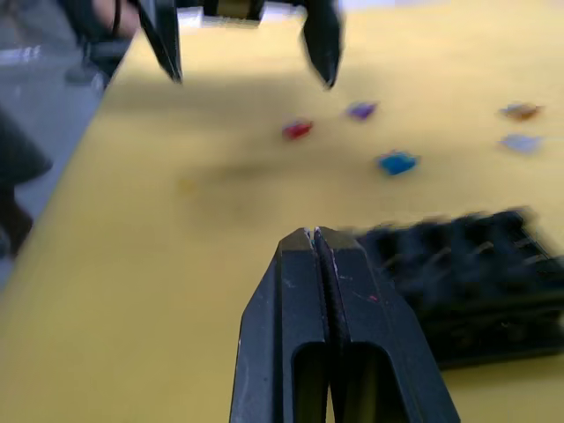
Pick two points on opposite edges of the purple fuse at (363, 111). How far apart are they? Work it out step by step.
Physical span: about 2.1 cm
Opposite edges: (346, 111), (374, 111)
Span in pixels = 374 - 346 = 28 px
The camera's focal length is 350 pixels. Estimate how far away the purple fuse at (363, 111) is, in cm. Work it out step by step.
Distance = focal length * physical span / span in pixels = 350 * 2.1 / 28 = 26.2 cm
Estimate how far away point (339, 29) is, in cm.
19.3
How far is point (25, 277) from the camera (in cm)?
17.4
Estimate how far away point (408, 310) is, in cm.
6.4
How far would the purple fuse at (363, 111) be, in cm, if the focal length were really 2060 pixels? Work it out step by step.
Distance = focal length * physical span / span in pixels = 2060 * 2.1 / 28 = 154.5 cm
